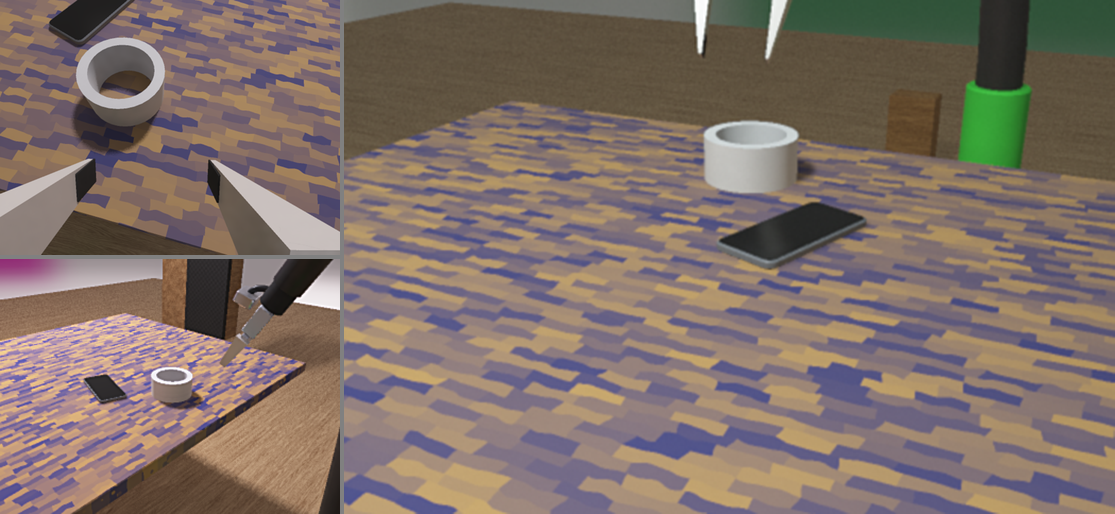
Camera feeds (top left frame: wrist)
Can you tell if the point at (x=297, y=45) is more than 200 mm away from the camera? Yes
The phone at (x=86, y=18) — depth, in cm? 30.3 cm
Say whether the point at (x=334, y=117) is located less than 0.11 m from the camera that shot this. No
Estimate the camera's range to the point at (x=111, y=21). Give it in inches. 12.4 in
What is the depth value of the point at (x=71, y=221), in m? 0.807 m
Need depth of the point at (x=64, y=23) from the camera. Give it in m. 0.297 m
